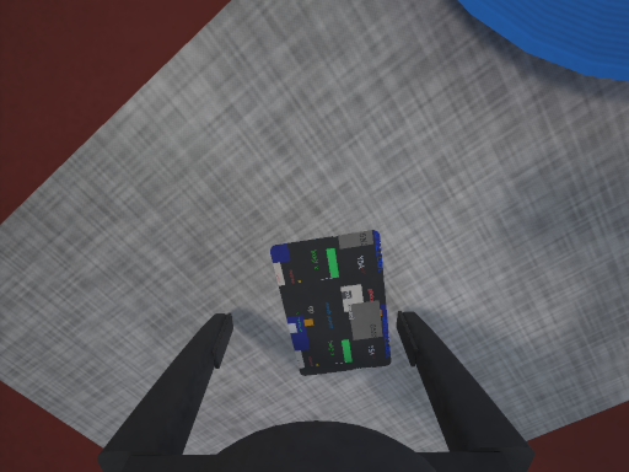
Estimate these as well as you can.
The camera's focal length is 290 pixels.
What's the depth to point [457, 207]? 13.5 cm
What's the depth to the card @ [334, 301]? 15.3 cm
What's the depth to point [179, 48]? 11.3 cm
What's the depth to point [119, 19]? 10.9 cm
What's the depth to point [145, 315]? 15.8 cm
